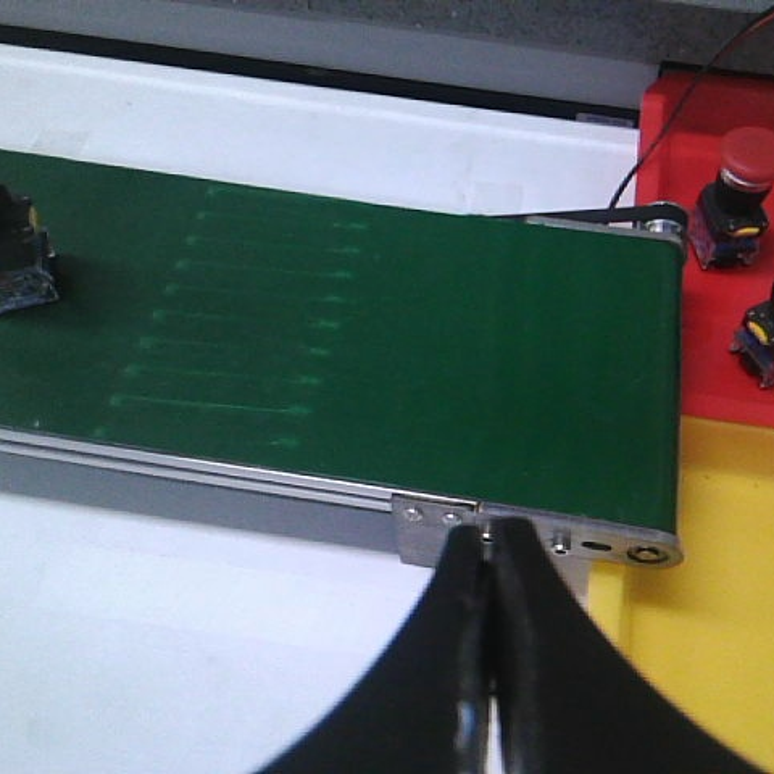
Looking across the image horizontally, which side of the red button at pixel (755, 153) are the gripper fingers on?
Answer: left
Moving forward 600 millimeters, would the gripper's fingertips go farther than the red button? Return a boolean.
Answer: true
